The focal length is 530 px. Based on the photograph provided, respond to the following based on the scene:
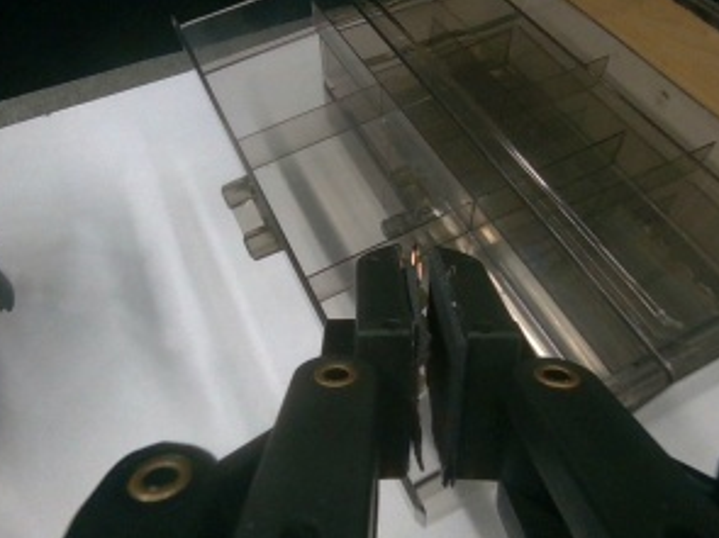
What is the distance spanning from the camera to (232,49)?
249 mm

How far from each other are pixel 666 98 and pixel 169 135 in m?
0.278

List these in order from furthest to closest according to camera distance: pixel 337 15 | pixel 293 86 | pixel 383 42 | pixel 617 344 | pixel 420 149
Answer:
1. pixel 293 86
2. pixel 337 15
3. pixel 383 42
4. pixel 420 149
5. pixel 617 344

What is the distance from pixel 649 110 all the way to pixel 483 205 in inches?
5.36

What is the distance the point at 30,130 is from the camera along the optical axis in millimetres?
338

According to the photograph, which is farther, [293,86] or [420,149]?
[293,86]

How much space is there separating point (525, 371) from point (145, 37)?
51.07 inches

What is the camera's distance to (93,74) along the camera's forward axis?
1.168m

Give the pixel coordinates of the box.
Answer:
(527, 130)

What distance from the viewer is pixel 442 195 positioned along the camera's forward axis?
0.206 m

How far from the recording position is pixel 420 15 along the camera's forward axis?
27.7 cm

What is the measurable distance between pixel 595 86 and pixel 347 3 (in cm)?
13.5

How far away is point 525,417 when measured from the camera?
0.218ft

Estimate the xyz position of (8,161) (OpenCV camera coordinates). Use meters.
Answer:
(-0.215, -0.066, 0.323)

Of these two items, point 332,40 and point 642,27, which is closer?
point 332,40

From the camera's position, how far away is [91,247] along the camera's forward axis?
286 mm

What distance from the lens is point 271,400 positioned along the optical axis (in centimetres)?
23.7

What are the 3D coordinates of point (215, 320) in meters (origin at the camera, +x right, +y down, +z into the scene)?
(-0.070, 0.025, 0.260)
